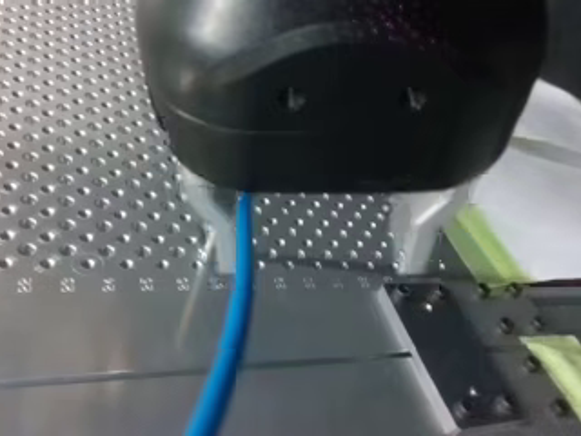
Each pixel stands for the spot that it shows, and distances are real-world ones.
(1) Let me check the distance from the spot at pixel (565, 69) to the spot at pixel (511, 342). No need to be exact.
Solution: 59 centimeters.
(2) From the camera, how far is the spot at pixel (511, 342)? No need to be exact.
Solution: 36 centimeters.
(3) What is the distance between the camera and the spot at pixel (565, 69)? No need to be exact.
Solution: 81 centimeters.
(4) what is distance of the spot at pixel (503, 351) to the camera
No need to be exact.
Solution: 35 centimeters.
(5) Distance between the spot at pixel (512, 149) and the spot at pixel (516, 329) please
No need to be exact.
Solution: 28 centimeters.
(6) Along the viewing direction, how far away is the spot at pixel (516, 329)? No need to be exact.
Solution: 37 centimeters.
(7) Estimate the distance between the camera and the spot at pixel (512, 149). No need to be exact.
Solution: 60 centimeters.
